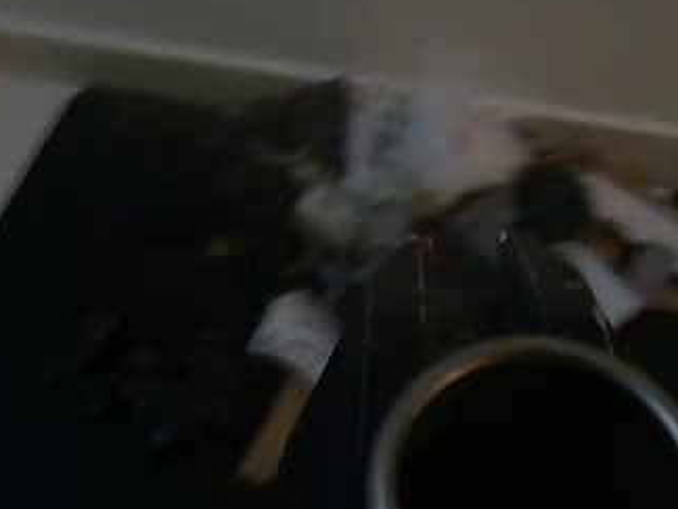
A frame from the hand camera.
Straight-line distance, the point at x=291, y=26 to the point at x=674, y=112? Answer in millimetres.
432
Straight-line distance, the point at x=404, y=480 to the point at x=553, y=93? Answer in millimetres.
876
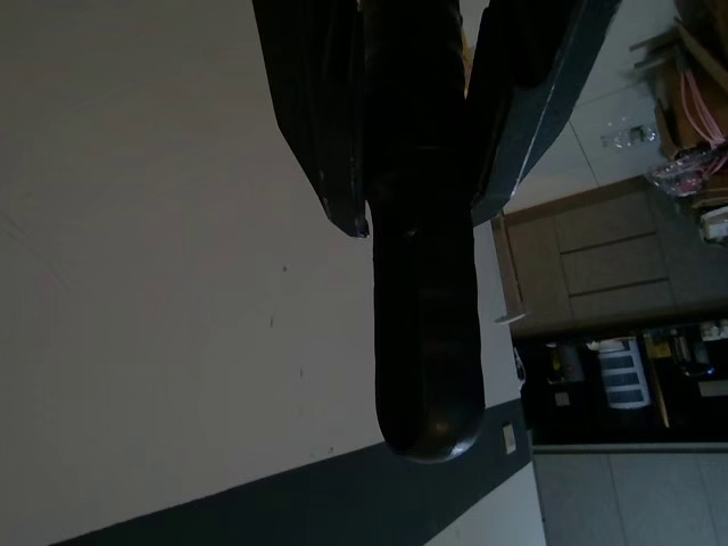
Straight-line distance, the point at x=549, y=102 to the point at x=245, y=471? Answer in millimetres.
562
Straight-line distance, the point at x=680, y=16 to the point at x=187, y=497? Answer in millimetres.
1523
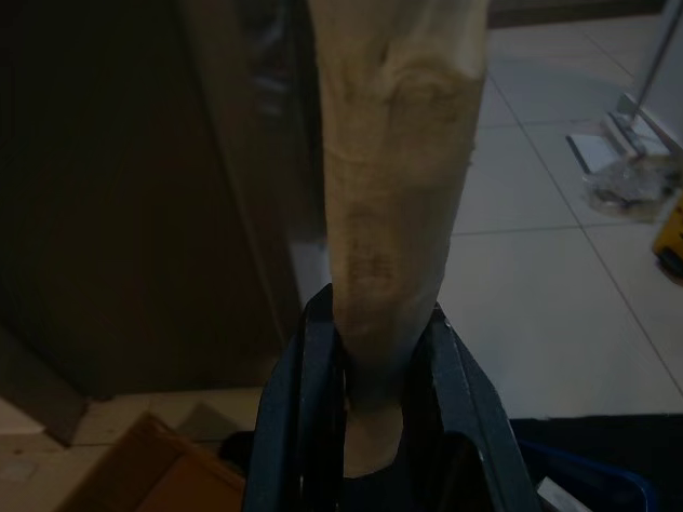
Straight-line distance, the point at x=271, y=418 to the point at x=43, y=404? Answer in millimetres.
1037
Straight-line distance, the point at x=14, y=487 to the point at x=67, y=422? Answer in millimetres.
145
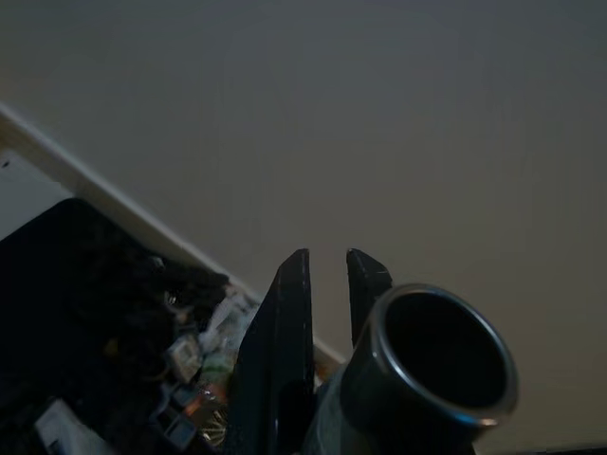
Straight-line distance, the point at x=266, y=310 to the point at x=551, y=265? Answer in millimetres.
543
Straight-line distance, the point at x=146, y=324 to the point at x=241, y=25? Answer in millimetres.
499
